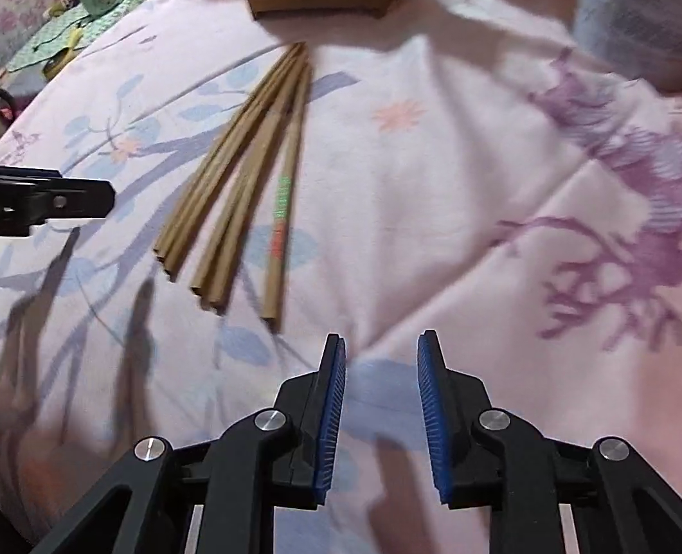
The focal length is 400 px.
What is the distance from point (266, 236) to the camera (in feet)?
0.650

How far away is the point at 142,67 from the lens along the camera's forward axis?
330 mm

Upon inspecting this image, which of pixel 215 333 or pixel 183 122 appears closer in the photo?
pixel 215 333

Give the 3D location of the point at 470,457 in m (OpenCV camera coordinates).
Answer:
(0.024, 0.036, 0.069)

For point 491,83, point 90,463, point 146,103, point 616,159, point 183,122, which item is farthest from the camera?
point 146,103

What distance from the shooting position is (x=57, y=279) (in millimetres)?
208

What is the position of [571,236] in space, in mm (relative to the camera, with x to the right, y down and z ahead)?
(113, -19, 170)

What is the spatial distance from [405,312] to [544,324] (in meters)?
0.061

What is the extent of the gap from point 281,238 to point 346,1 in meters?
0.256

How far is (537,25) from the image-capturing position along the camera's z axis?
0.887 feet

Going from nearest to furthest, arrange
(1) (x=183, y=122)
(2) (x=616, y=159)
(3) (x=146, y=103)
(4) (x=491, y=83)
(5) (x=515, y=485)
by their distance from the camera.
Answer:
(5) (x=515, y=485) < (2) (x=616, y=159) < (4) (x=491, y=83) < (1) (x=183, y=122) < (3) (x=146, y=103)

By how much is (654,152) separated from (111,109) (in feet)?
1.420

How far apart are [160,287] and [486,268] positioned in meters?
0.162

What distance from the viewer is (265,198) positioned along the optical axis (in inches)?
8.30

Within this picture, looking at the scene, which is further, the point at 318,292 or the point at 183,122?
the point at 183,122

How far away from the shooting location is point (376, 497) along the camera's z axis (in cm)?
13.2

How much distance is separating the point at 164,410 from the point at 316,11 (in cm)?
36.5

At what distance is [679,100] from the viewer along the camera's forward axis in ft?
0.650

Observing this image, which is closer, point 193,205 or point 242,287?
point 242,287

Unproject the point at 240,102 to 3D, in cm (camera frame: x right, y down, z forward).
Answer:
(-7.5, -12.5, 26.2)

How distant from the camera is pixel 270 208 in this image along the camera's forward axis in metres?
0.207

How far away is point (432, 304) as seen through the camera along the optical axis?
0.167 metres

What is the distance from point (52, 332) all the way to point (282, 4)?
1.126 ft
